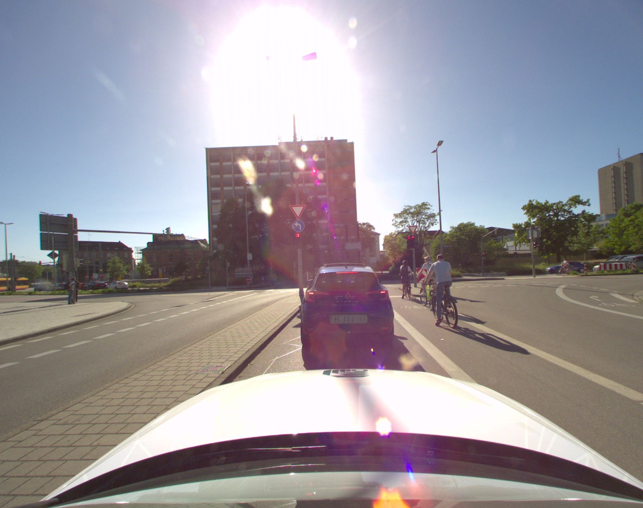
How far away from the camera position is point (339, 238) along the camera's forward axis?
262 ft

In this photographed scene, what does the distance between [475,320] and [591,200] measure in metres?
51.2

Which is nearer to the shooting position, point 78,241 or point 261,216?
point 78,241

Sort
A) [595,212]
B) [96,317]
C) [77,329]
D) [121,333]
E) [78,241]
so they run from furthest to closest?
[595,212], [78,241], [96,317], [77,329], [121,333]

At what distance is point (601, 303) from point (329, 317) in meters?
10.6

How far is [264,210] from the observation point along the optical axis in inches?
2028

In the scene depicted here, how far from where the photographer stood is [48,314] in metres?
13.9

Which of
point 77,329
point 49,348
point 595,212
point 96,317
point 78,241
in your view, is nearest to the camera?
point 49,348

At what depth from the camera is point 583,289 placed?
12214 mm

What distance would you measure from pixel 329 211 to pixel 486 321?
7482 cm

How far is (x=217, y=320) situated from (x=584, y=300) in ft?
43.5

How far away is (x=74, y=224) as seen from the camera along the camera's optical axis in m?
21.3

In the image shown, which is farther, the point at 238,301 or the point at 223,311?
the point at 238,301

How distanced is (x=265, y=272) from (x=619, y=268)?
6027cm

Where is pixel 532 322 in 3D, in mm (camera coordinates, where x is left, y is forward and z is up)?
(-5422, 6636, -1734)

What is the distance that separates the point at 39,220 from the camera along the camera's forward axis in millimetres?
19811

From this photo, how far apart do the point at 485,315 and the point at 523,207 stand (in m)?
49.4

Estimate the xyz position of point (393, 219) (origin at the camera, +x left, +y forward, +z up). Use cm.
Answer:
(-1819, 6867, 854)

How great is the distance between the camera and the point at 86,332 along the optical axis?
8304 mm

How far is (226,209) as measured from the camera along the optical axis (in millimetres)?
53090

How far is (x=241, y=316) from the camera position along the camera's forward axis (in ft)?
29.8

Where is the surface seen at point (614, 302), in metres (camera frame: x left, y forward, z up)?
(-10.37, 8.95, -1.70)
